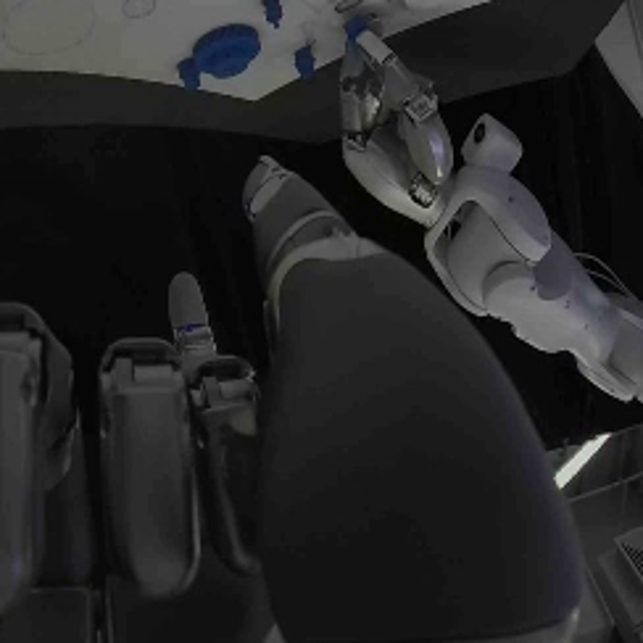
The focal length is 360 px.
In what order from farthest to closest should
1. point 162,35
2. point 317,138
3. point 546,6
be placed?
1. point 317,138
2. point 546,6
3. point 162,35

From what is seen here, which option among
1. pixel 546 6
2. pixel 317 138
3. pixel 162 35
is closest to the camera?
pixel 162 35

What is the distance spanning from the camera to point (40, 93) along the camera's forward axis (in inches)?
8.73

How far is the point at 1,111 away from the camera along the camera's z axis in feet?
0.690

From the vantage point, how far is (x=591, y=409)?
1185 millimetres

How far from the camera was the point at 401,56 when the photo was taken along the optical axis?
0.414m

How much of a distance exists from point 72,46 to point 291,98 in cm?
34.8

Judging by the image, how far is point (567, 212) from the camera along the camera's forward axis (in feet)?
3.680

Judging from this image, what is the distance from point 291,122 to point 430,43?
0.308 metres

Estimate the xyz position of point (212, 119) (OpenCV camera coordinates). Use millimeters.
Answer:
(-159, -241, 473)

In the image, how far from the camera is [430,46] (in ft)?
1.291

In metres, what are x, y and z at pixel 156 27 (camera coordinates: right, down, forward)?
(-0.124, -0.184, 0.217)

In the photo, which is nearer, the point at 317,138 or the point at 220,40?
the point at 220,40

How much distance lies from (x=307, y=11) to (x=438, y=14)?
14.6cm

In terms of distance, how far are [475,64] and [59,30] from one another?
1.828ft

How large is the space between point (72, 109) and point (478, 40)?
0.495 m

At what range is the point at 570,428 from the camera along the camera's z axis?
1.201 meters

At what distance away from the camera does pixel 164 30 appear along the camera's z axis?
224 millimetres

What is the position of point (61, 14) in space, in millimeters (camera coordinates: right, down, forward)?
(-163, -161, 154)

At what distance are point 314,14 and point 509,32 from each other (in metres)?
0.287

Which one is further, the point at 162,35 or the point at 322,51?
the point at 322,51

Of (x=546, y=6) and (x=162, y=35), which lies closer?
(x=162, y=35)

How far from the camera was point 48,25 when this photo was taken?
0.509ft
